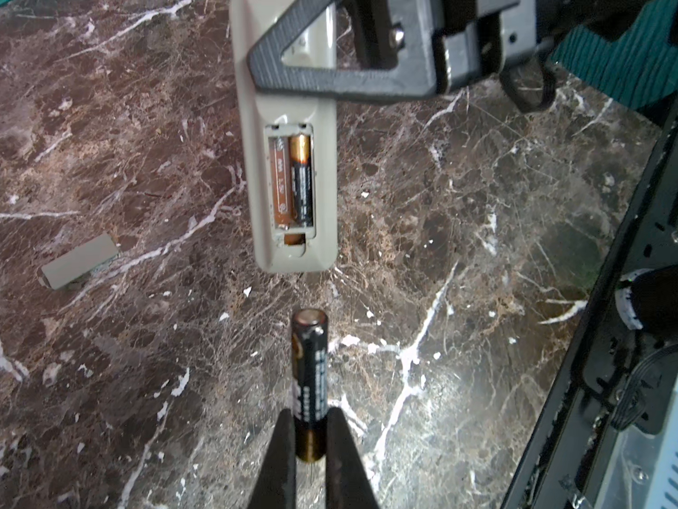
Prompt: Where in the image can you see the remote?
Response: x=293, y=261

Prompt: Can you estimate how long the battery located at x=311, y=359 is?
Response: 4.4 centimeters.

